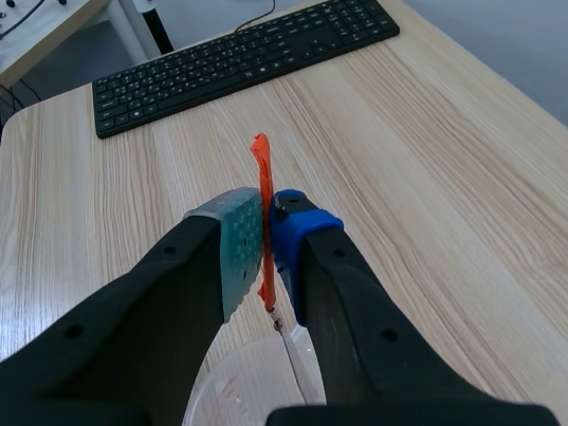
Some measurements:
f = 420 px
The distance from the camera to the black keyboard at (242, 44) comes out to 57.6 centimeters.
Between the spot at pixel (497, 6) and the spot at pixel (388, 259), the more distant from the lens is the spot at pixel (497, 6).
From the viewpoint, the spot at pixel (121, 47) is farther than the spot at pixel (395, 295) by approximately 62.1 centimeters.
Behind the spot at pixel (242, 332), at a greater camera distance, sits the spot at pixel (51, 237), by 11.1 centimeters.
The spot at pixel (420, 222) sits 36.9 centimeters from the camera.
